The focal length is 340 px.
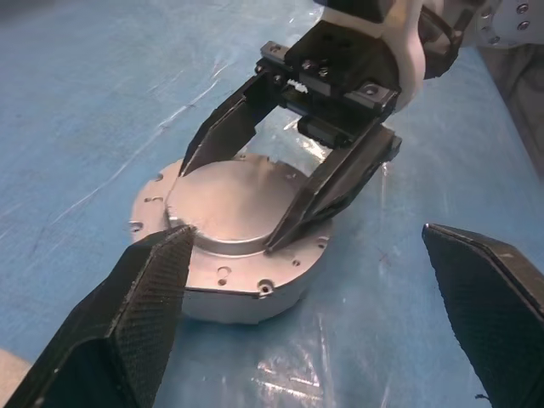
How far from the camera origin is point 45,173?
216 millimetres

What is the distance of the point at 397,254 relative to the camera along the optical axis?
0.647ft

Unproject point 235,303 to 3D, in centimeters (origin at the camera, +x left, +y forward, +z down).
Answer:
(1.5, 13.3, 3.9)

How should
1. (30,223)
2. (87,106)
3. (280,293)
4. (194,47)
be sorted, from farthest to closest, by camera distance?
(194,47)
(87,106)
(30,223)
(280,293)

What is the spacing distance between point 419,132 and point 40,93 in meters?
0.325

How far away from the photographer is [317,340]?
0.157 meters

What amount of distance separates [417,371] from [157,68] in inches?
12.76

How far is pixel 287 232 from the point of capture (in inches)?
5.33

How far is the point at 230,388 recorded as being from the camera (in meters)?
0.140

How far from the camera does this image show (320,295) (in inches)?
6.85

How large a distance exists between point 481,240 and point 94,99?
29.8 cm

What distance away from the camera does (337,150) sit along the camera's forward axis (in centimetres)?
14.3

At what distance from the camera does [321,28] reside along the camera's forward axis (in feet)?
0.521

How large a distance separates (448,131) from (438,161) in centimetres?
5.4

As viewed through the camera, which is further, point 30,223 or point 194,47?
point 194,47

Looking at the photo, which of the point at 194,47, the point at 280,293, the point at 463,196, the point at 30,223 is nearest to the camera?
the point at 280,293

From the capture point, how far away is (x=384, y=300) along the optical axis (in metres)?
0.175

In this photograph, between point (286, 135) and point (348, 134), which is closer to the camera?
point (348, 134)

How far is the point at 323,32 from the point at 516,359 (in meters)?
0.148

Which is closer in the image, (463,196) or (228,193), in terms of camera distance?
(228,193)

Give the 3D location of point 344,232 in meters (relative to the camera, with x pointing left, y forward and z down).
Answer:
(-0.045, 0.205, 0.017)

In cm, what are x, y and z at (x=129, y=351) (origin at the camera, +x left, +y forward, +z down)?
(2.6, 6.2, 2.7)

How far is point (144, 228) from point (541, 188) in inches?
11.30
